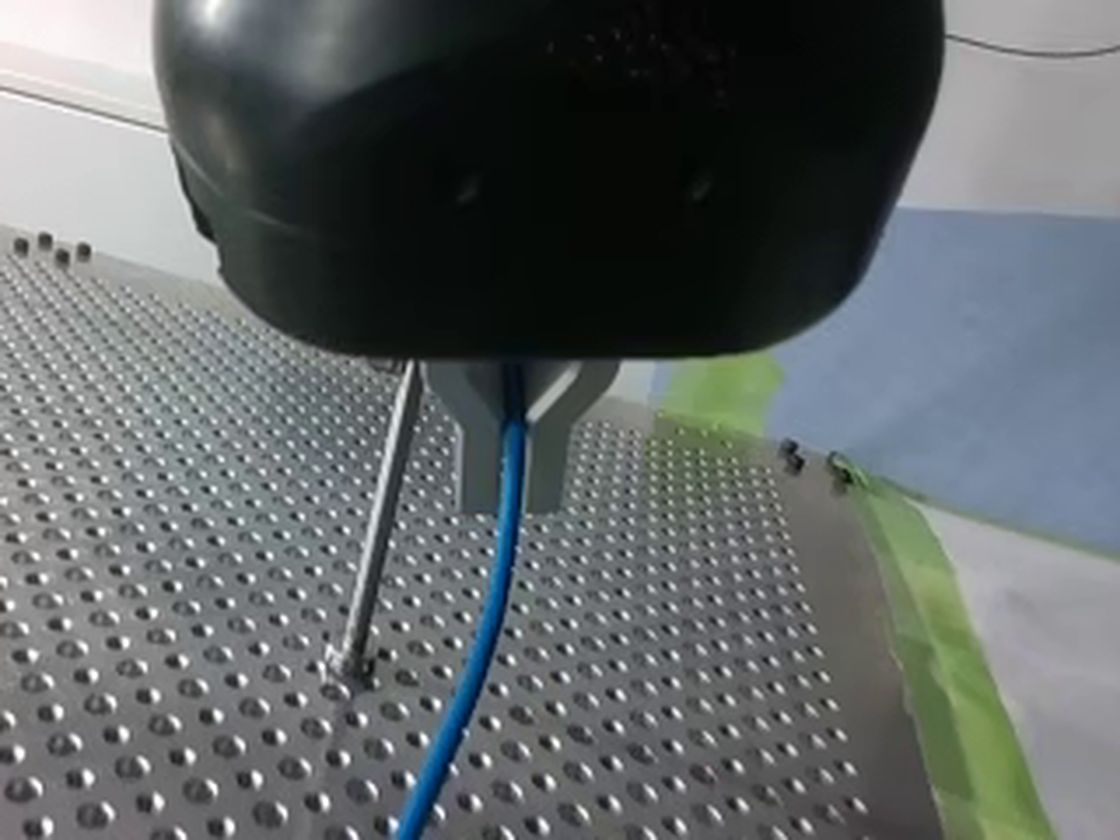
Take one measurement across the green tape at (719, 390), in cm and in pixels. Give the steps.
Actual span ≈ 6.7 cm
Edges: (670, 376), (770, 396)
Apparent span = √((770 − 670)² + (396 − 376)²) = 102 px
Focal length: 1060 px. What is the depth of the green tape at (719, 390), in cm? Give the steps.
Depth = focal length × actual span ÷ apparent span = 1060 × 6.7 ÷ 102 = 69.6 cm
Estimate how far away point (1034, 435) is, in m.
0.85
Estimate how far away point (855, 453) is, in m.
0.86
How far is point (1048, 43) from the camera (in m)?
1.12
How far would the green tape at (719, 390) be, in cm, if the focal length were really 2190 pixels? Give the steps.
Depth = focal length × actual span ÷ apparent span = 2190 × 6.7 ÷ 102 = 143.9 cm
